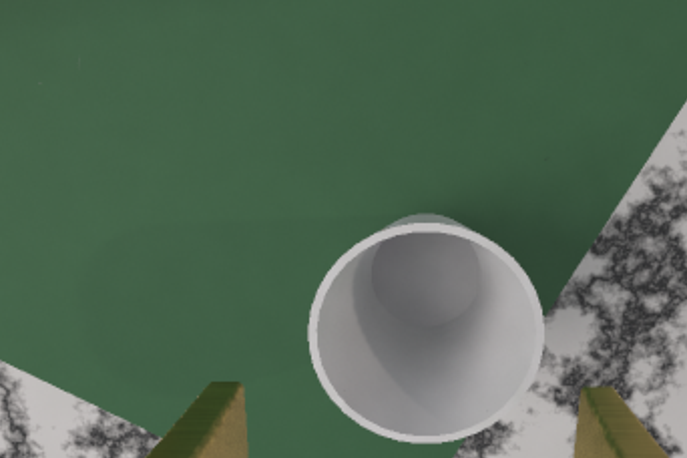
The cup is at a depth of 286 millimetres.
